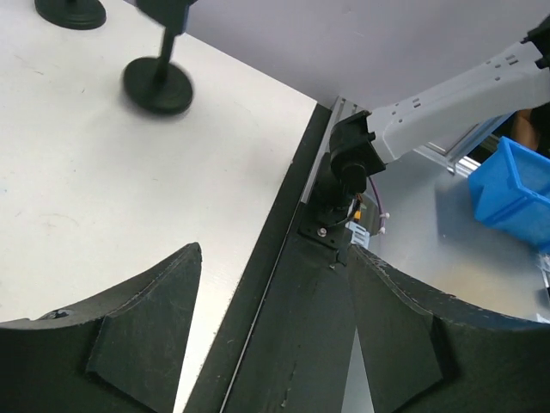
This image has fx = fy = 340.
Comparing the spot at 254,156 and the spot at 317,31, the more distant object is the spot at 317,31.
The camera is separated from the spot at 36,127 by 45.7 cm.
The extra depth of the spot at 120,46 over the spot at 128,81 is 8.0 cm.
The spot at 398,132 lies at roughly 42.6 cm from the camera.
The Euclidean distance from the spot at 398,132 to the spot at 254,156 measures 24.2 cm.
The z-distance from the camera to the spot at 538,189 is 75.3 cm.
